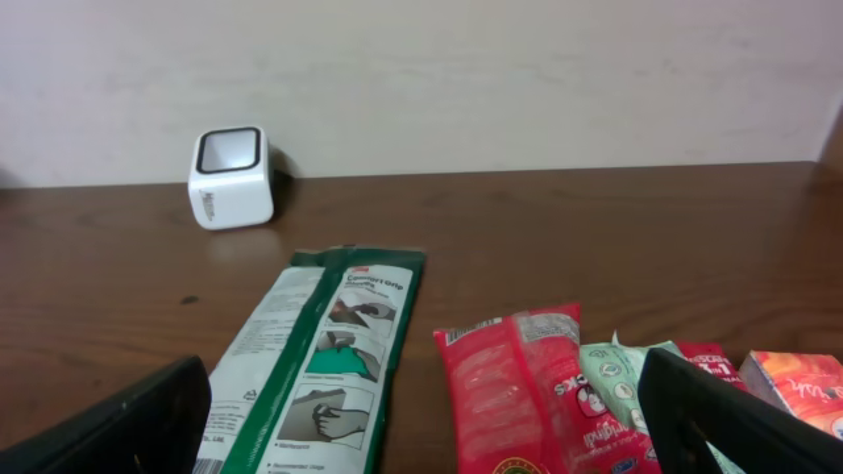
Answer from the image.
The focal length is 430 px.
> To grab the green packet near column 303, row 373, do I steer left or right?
Left
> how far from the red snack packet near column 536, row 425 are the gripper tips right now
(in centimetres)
Roughly 16.4 centimetres
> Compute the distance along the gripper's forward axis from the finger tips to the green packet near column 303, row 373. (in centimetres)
Roughly 14.8 centimetres
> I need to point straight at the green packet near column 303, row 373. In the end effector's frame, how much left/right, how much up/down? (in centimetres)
7.7 centimetres left / 13.1 centimetres down
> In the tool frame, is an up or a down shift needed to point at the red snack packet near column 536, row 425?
Down
